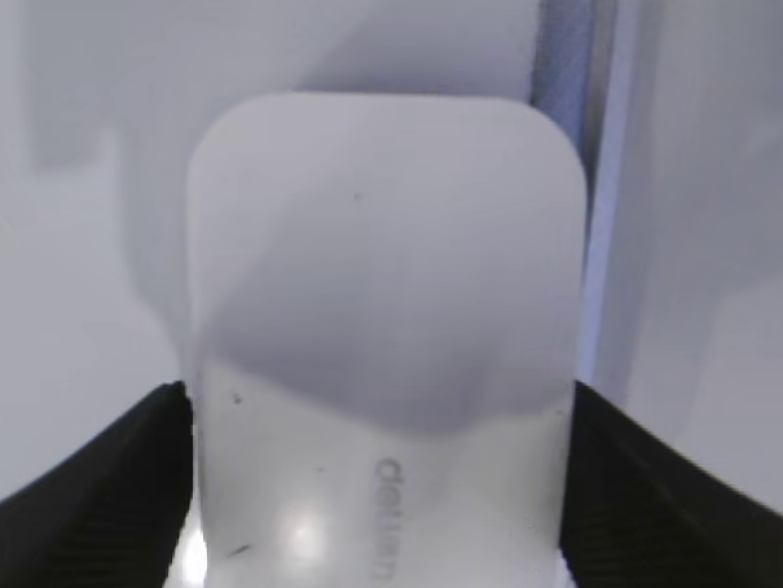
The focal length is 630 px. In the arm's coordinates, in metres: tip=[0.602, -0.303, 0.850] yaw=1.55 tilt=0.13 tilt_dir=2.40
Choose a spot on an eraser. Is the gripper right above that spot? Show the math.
Eraser: at (382, 298)
Going straight down, the gripper lands at: (365, 420)
Offset right in the image ≈ 0.001 m
Offset up in the image ≈ 0.029 m
Image right, in the arm's axes = (cos(yaw), sin(yaw)) = (cos(1.55), sin(1.55)) = (0.021, 1.000)
Image up, in the arm's axes = (-sin(yaw), cos(yaw)) = (-1.000, 0.021)
Move = offset right × image right + offset up × image up = 0.001 × (0.021, 1.000) + 0.029 × (-1.000, 0.021) = (-0.029, 0.002) m
New position = tip + move = (0.602, -0.303) + (-0.029, 0.002) = (0.573, -0.301) m
Length of the move = √((-0.029)² + 0.002²) = 0.029 m
Lined up (within 0.02 m)? 0.029 ≥ 0.02, so no
